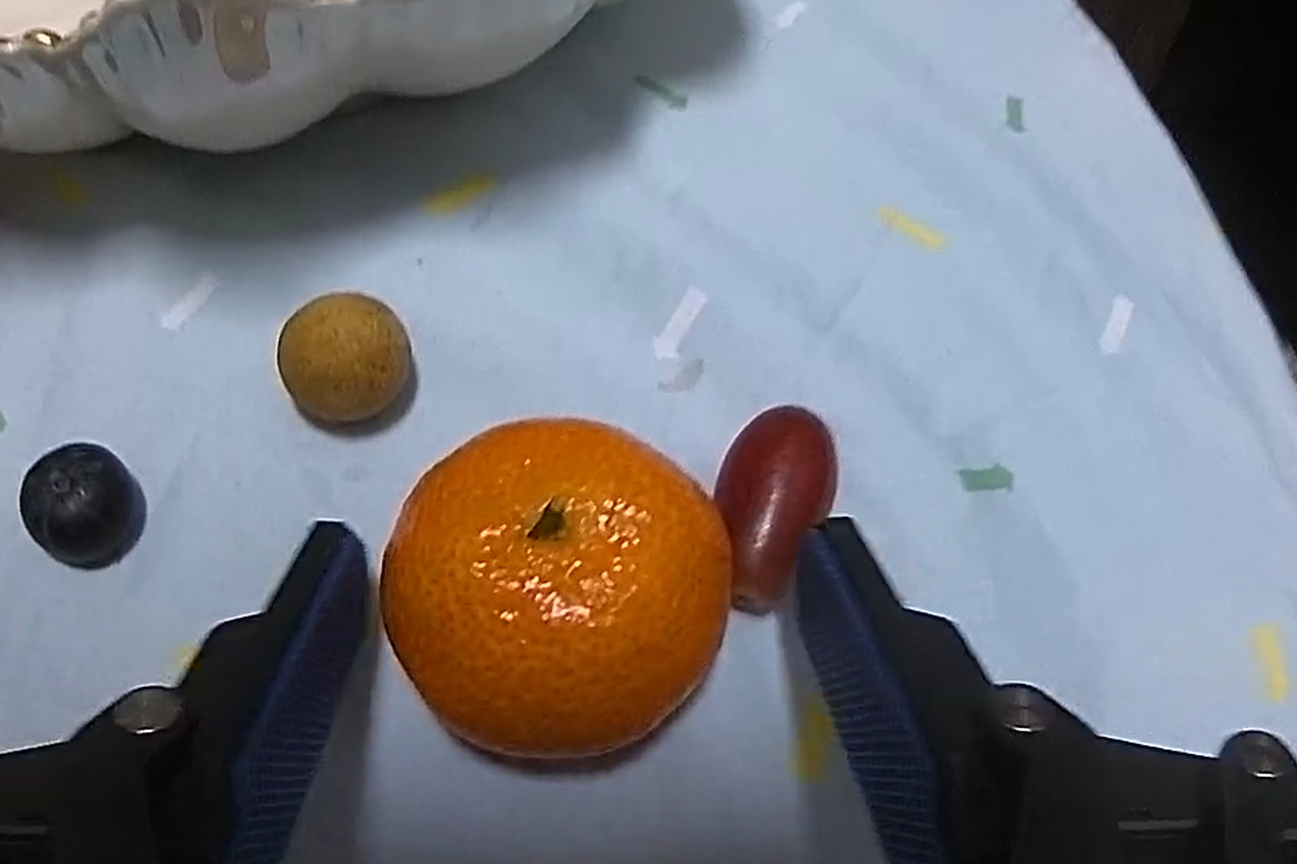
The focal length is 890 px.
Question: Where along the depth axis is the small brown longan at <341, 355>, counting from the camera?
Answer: 0.138 m

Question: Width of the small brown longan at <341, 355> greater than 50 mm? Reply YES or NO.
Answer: NO

